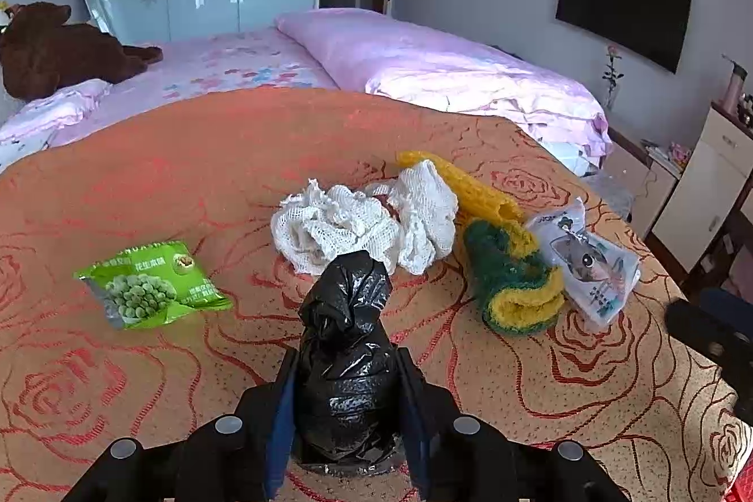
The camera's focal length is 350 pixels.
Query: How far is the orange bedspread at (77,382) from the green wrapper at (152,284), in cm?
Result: approximately 5.7 cm
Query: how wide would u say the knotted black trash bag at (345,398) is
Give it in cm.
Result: approximately 2.9 cm
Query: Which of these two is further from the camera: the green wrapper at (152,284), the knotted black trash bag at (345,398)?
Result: the green wrapper
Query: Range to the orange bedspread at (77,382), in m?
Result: approximately 0.113 m
